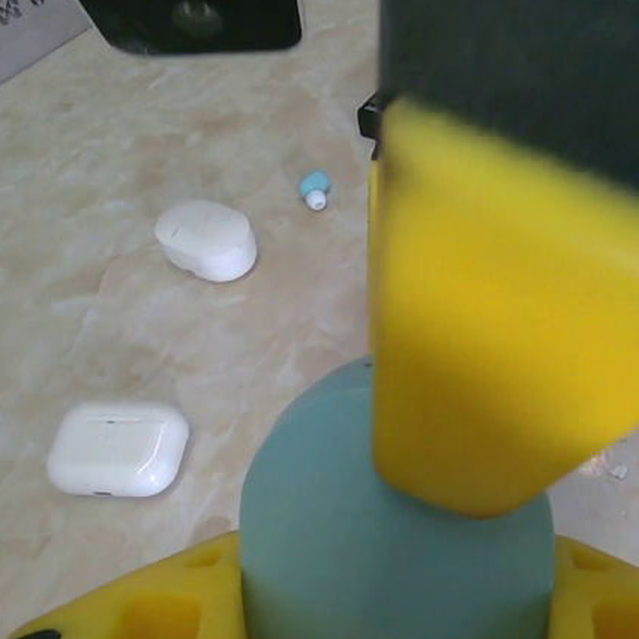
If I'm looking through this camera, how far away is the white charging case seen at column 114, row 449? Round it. ~26 cm
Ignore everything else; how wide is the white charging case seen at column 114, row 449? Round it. ~6 cm
